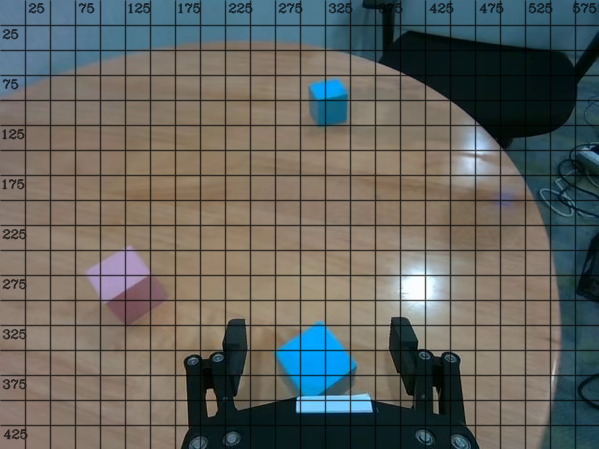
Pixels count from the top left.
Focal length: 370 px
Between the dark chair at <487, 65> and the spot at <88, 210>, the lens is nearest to the spot at <88, 210>.
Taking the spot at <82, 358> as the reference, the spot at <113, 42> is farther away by 31 centimetres.
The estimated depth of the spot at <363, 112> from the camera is 37 centimetres.
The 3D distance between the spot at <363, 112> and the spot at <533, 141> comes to 148 centimetres.
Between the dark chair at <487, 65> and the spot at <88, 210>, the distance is 114 centimetres.
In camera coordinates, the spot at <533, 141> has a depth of 150 centimetres.
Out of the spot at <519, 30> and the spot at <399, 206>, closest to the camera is the spot at <399, 206>.
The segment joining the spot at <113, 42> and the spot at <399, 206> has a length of 49 centimetres.
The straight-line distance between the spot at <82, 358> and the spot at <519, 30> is 137 centimetres.
